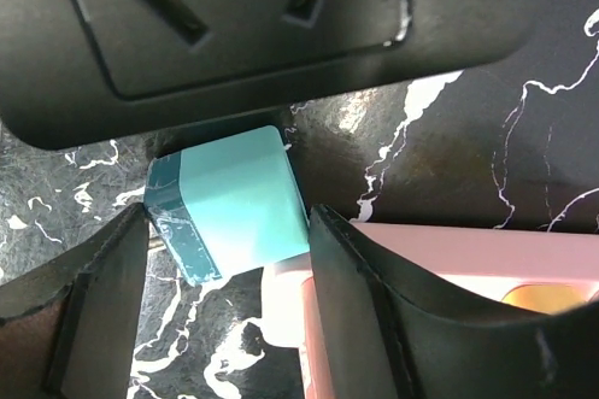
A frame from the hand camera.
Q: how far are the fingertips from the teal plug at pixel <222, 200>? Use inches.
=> 0.6 in.
